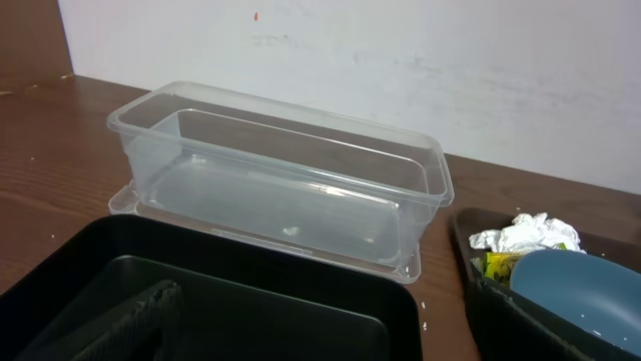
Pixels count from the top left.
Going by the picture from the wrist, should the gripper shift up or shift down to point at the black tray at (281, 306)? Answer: down
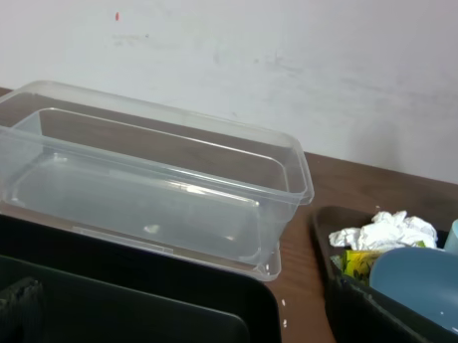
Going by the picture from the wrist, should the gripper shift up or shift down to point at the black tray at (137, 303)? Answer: down
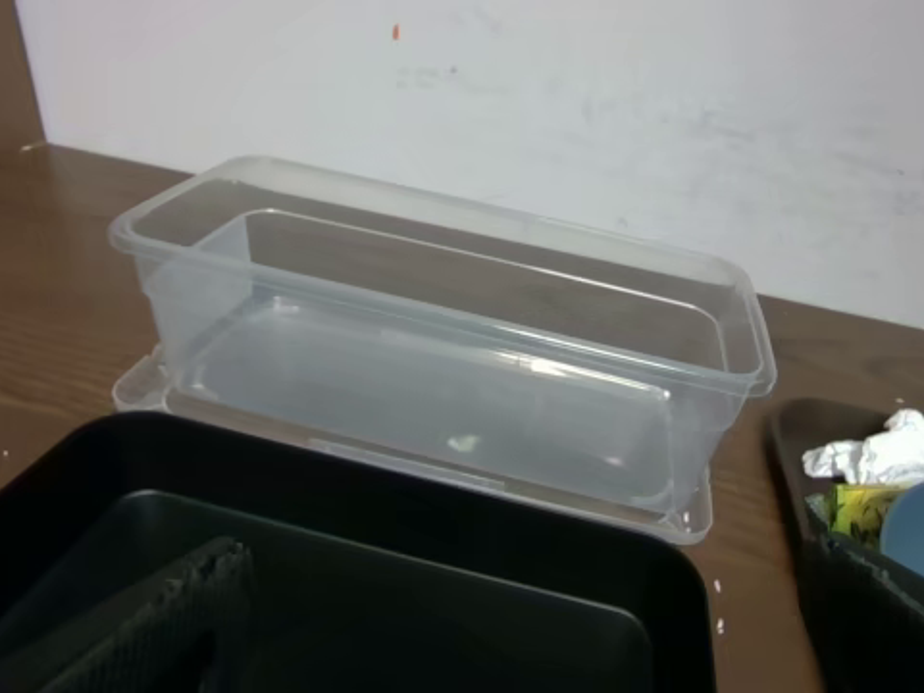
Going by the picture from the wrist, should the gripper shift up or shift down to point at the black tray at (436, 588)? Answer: down
